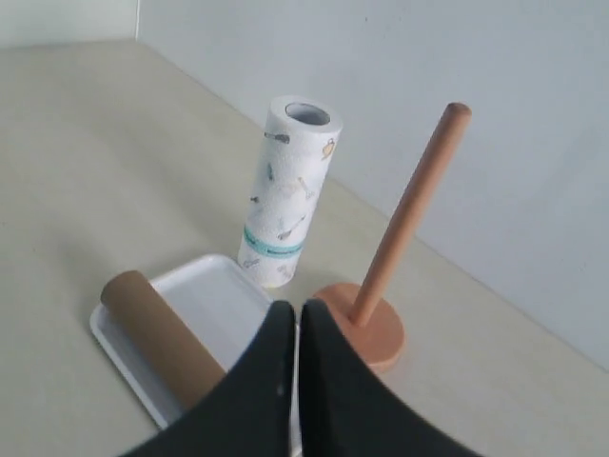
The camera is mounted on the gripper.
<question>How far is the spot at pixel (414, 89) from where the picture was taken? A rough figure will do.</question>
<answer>72 cm or so.</answer>
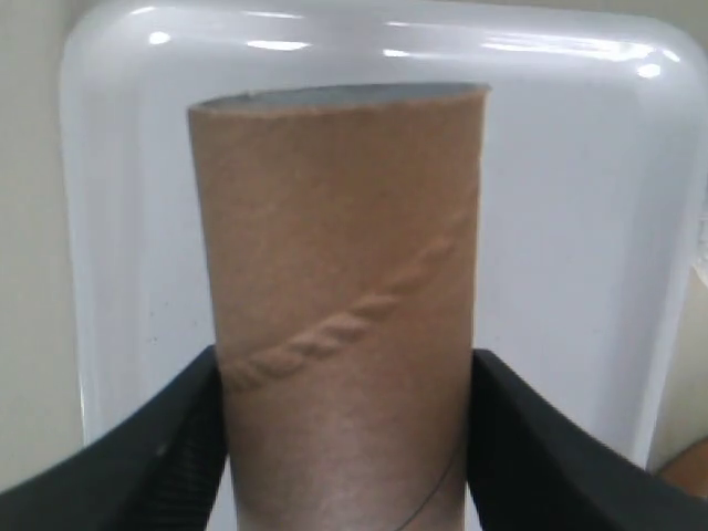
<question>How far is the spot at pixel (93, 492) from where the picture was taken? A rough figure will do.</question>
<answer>7 cm or so.</answer>
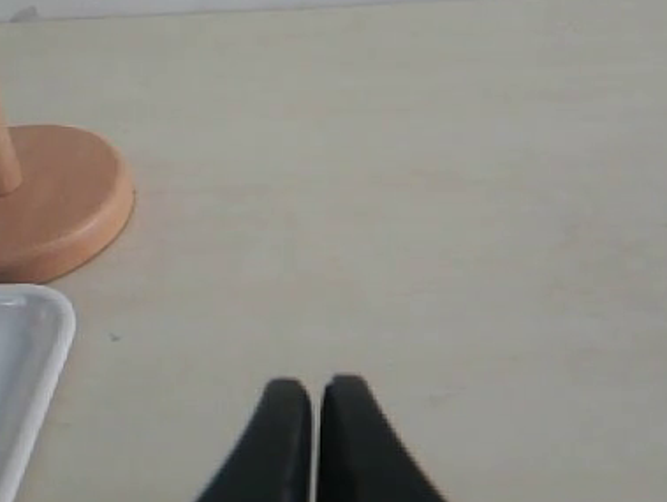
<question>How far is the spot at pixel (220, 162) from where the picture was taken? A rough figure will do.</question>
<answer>49 cm or so.</answer>
